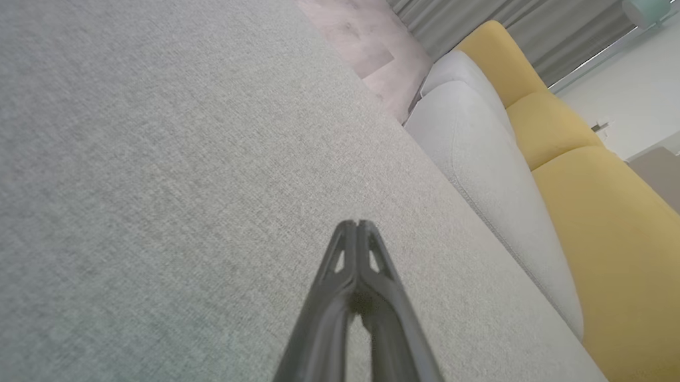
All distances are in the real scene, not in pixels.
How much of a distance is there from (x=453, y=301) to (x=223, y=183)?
0.613 ft

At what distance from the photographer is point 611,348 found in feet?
2.240

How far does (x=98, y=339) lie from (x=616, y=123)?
256.4cm

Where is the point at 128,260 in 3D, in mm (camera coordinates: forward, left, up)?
(121, 78, -26)

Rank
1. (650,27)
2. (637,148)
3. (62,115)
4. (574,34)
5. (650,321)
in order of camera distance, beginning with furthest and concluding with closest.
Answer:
(574,34)
(650,27)
(637,148)
(650,321)
(62,115)

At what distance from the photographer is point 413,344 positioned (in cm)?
6.1

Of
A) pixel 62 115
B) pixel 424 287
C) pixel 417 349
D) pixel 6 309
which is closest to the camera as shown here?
pixel 417 349

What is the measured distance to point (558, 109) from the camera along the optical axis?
1904 mm

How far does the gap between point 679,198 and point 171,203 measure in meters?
1.794

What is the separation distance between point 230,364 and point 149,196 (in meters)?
0.076

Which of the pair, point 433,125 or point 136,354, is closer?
point 136,354

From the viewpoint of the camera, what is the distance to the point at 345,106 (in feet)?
1.007

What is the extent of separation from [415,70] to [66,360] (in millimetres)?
2704

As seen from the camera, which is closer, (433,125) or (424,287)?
(424,287)

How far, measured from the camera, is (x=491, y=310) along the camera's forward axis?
0.913 feet

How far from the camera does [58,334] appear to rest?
0.326ft

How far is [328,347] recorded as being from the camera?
0.206ft

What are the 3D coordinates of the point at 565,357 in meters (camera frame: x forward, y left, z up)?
(0.348, -0.259, -0.191)

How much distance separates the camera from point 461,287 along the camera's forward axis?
26.4 cm

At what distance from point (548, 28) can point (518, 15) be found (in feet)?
0.997

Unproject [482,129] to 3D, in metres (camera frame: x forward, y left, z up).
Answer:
(0.954, -0.422, 0.182)

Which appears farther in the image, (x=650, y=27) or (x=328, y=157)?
(x=650, y=27)

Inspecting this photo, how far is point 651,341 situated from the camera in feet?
2.089
